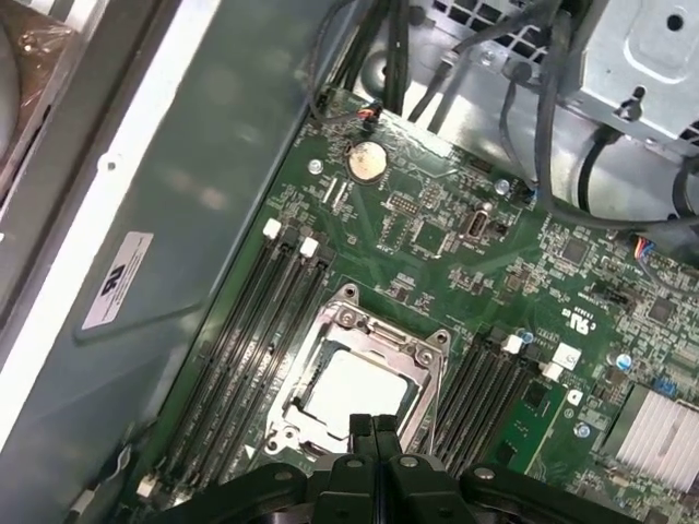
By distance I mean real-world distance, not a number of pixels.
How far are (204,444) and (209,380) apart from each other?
0.115ft

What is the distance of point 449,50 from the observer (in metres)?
0.243

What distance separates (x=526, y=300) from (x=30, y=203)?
0.222 m

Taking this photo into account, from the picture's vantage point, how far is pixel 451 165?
9.17 inches

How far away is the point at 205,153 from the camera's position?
0.137m

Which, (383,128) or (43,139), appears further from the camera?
(383,128)

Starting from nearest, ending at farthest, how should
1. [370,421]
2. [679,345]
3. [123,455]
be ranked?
[370,421] < [123,455] < [679,345]

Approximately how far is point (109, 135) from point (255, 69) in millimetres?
64

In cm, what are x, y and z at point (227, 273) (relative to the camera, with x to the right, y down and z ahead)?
(-6.4, 0.4, 23.4)

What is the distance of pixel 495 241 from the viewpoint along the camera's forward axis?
234 mm

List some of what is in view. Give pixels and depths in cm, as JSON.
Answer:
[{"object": "cpu cover", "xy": [367, 326], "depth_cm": 22.8}, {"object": "motherboard", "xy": [459, 262], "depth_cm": 23.4}]

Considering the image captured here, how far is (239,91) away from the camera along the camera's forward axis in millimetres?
131

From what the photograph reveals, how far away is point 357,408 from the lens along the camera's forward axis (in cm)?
22.8

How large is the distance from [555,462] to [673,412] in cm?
6.7

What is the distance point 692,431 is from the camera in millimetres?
229

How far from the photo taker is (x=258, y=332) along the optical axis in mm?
232

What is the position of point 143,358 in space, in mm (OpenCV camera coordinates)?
(-83, 38, 177)

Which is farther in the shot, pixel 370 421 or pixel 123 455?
pixel 123 455
